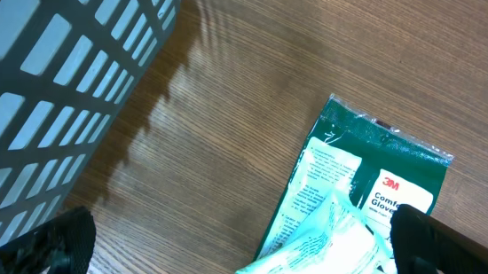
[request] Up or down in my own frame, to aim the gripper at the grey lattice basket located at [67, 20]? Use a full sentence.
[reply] In the end effector's frame, pointing straight at the grey lattice basket located at [67, 20] requires the gripper to move up.
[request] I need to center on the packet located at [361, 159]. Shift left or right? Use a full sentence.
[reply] In the photo, the packet located at [361, 159] is found to the right of the gripper.
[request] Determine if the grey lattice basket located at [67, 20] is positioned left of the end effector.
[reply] Yep
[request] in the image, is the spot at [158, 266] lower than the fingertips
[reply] Yep.
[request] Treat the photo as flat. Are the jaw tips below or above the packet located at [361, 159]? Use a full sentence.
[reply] In the photo, the jaw tips are below the packet located at [361, 159].
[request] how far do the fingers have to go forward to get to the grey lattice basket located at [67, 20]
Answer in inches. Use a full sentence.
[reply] The axial distance from the jaws to the grey lattice basket located at [67, 20] is 2.2 in.
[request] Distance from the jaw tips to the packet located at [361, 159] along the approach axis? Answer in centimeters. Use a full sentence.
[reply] Looking down the gripper's axis, the fingertips are behind the packet located at [361, 159] by 15.7 cm.
